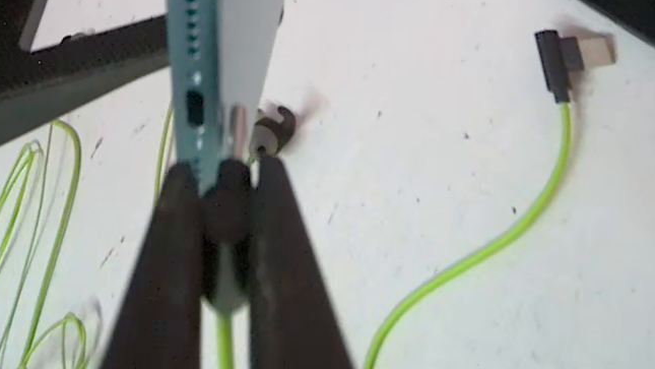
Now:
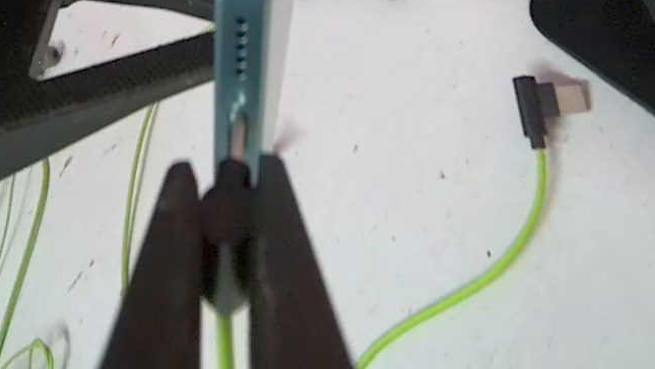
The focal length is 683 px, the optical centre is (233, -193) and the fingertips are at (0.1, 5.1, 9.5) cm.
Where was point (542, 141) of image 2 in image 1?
[566, 95]
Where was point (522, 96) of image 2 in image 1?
[545, 50]
